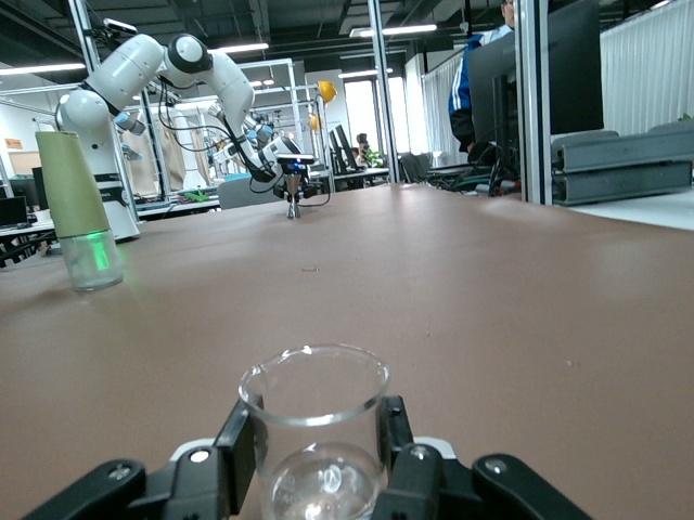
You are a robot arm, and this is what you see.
What's the camera depth reading for the point at column 204, row 358?
about 34.3 cm
Could you figure out which of the point at column 578, row 33 and the point at column 82, row 281 is farther away?
the point at column 578, row 33
what is the distance from camera to the point at column 566, row 41 minus the distance to the point at column 365, row 408
about 95.9 cm
Find the depth of the point at column 647, row 326.
about 28.9 cm
Along the viewing direction, how far away is the point at column 614, row 262?
about 43.3 cm
